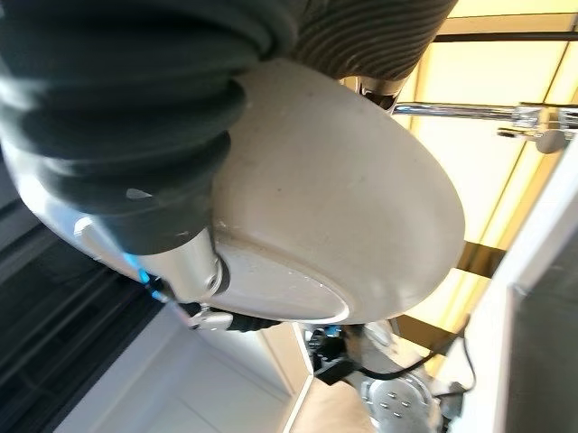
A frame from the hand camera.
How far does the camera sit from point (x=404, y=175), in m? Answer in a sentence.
The camera is separated from point (x=404, y=175) by 0.121 metres.
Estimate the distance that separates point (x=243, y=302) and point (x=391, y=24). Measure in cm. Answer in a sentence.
A string stretched from point (x=243, y=302) to point (x=391, y=24) would measure 19.8 centimetres.
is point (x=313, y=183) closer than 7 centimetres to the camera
no
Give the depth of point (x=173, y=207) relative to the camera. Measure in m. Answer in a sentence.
The depth of point (x=173, y=207) is 0.088 metres.
